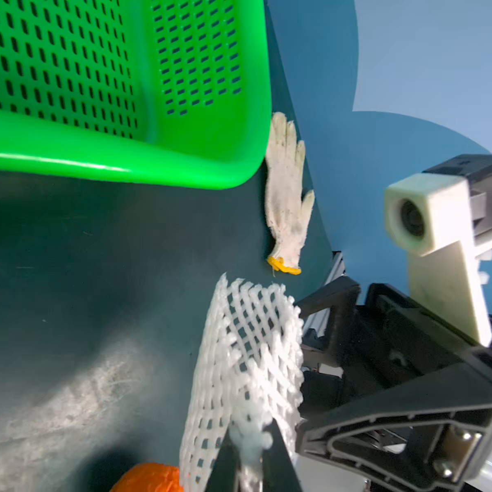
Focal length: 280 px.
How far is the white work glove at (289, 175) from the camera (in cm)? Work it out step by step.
Real size: about 21.0 cm
Opposite edges: (288, 272), (291, 121)
Size in pixels = sqrt((291 - 288)^2 + (272 - 121)^2) = 151 px
Distance = focal length * real size / size in pixels = 280 * 21.0 / 151 = 38.9 cm
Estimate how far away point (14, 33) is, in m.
0.152
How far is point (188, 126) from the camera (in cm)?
20.9
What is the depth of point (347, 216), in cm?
53.8
